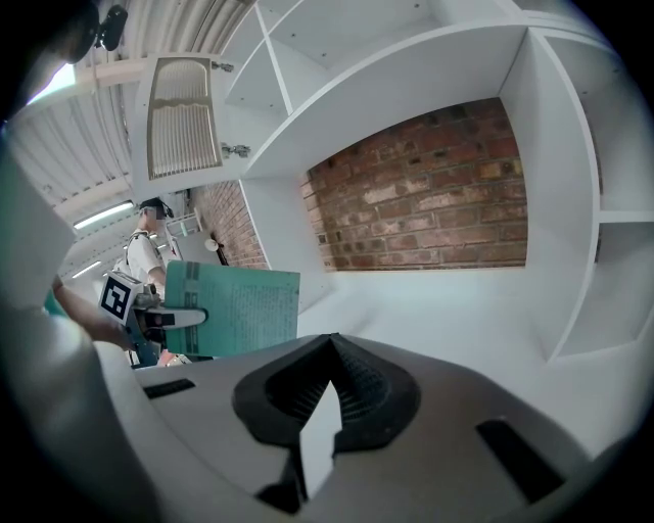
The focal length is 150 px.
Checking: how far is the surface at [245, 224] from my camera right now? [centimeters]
approx. 118.8 cm

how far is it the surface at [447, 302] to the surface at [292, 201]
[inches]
approx. 24.5 in

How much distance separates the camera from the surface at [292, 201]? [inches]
approx. 22.3 in

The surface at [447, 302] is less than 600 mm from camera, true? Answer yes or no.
yes

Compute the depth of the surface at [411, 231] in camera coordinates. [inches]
approx. 18.7 in

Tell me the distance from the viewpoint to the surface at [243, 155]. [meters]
approx. 0.404 m

